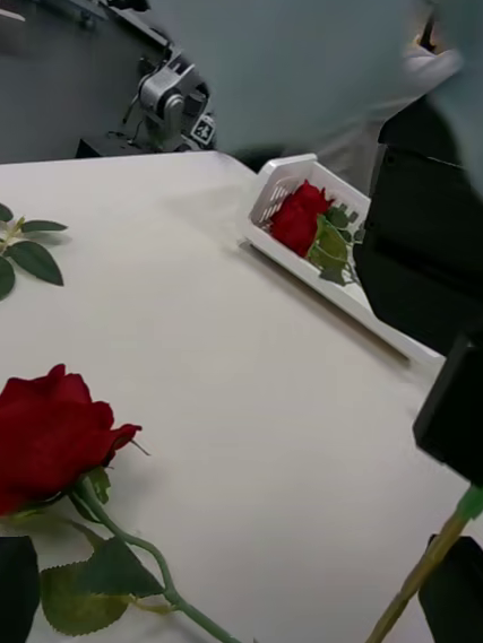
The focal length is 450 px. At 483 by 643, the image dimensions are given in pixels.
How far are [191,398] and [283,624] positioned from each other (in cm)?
17.6

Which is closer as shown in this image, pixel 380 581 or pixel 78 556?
pixel 78 556

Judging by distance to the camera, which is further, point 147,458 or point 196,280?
point 196,280

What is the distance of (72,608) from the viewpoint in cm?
21.5

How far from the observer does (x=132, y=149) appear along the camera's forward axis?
7.849 feet

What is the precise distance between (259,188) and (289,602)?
0.509 meters

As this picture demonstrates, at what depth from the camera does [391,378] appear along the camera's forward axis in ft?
1.911

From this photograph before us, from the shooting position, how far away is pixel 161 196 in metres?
0.656

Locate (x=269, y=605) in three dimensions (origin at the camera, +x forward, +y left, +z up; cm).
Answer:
(27.3, -1.8, -17.8)

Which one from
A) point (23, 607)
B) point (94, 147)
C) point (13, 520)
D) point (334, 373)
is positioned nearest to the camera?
point (23, 607)

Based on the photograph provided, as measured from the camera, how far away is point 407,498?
0.416 m

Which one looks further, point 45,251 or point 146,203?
point 146,203

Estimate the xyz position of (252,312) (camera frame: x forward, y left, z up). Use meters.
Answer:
(0.532, -0.013, 0.011)

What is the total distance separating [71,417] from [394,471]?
1.091ft

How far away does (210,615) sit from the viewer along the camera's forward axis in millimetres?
251

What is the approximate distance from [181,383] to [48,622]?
0.200 meters

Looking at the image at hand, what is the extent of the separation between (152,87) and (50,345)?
191.5cm

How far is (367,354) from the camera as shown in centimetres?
59.8

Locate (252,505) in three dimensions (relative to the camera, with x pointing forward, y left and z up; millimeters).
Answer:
(323, -8, -136)

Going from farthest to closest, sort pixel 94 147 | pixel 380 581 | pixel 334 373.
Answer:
pixel 94 147 → pixel 334 373 → pixel 380 581

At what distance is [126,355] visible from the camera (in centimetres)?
37.4

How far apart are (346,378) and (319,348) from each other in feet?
0.160

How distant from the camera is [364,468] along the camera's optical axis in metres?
0.418
